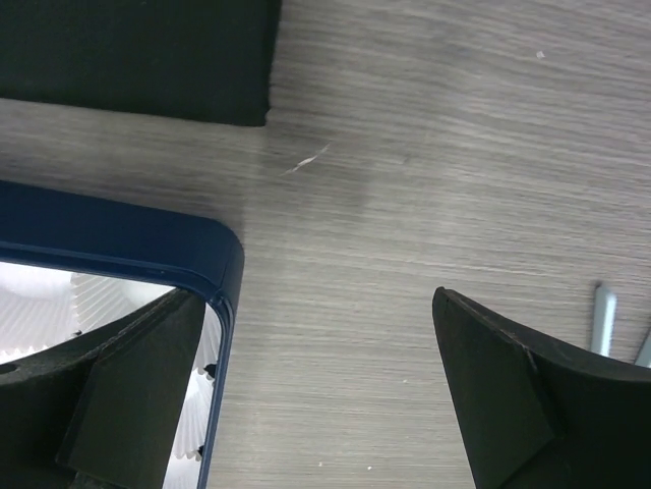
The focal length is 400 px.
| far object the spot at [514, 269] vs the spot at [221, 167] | spot at [514, 269] |
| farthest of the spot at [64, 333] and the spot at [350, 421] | spot at [350, 421] |
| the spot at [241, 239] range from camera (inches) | 7.6 |
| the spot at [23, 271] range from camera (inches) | 6.9 |
